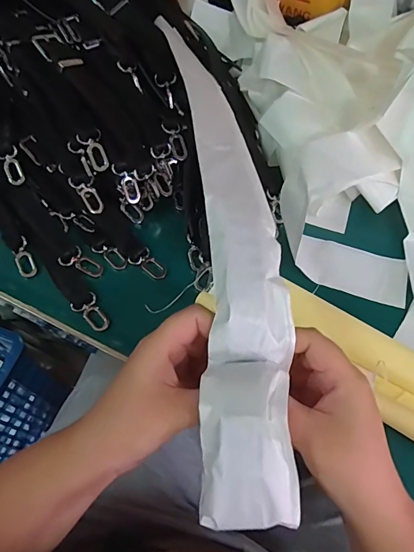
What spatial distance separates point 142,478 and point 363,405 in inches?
10.43

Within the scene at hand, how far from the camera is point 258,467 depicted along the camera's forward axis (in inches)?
8.74

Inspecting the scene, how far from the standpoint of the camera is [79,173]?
16.43 inches

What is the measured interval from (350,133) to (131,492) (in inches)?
17.63

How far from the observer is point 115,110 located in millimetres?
414

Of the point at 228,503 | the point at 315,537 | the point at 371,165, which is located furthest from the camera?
the point at 371,165

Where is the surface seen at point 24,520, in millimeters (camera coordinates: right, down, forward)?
(-119, 159, 260)

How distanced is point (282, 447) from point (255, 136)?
39.0cm

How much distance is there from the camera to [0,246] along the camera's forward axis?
42.6 centimetres

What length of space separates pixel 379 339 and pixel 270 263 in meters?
0.199

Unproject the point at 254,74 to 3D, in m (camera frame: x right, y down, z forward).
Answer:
(0.058, -0.247, 0.489)

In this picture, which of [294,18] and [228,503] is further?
[294,18]

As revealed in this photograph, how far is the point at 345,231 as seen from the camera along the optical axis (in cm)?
46.9

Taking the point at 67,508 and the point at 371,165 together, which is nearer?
the point at 67,508

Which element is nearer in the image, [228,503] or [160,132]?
[228,503]

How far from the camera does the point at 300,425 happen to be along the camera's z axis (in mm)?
245

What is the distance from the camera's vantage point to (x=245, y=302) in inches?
10.03

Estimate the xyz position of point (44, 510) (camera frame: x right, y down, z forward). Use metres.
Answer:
(-0.105, 0.151, 0.257)

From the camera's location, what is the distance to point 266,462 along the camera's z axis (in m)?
0.222

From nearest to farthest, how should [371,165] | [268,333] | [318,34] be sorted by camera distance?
1. [268,333]
2. [371,165]
3. [318,34]

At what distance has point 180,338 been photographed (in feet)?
0.861

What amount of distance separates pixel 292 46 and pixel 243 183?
10.51 inches
